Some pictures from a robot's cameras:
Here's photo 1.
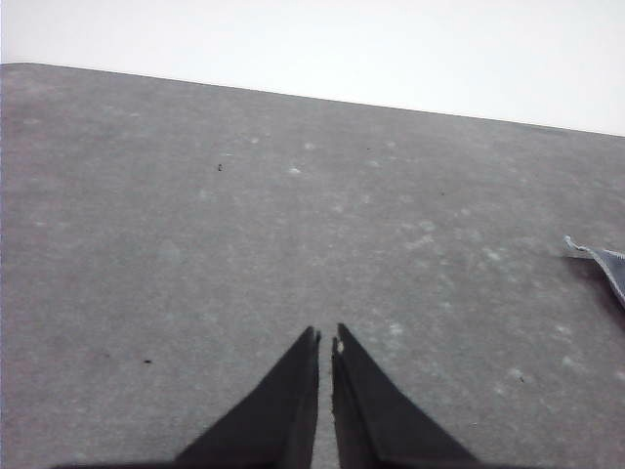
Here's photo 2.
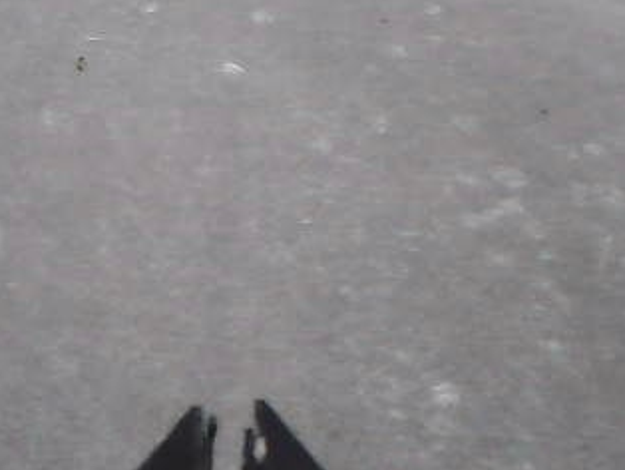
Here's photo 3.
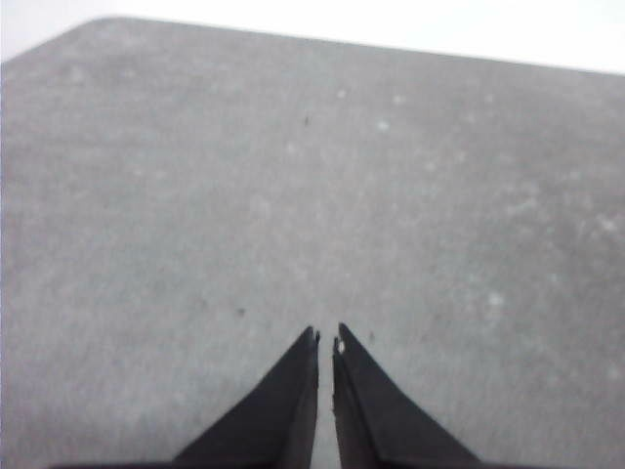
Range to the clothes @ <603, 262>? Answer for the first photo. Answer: 376 mm
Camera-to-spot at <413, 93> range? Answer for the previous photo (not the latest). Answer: 479 mm
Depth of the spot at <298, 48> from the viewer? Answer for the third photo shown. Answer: 628 mm
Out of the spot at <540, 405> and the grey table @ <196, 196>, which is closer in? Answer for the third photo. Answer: the spot at <540, 405>
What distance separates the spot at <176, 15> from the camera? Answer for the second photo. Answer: 520 mm
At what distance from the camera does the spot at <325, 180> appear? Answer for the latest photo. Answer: 365 mm
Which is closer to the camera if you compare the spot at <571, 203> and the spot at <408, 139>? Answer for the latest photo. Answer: the spot at <571, 203>
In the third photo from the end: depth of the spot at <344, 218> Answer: 409 mm
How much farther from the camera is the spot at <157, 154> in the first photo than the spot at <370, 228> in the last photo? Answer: 143 mm
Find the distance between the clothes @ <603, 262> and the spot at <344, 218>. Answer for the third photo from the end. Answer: 223 mm
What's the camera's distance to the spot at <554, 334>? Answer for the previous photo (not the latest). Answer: 331 mm
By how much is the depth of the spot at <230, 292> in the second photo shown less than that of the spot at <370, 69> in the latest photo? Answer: 264 mm
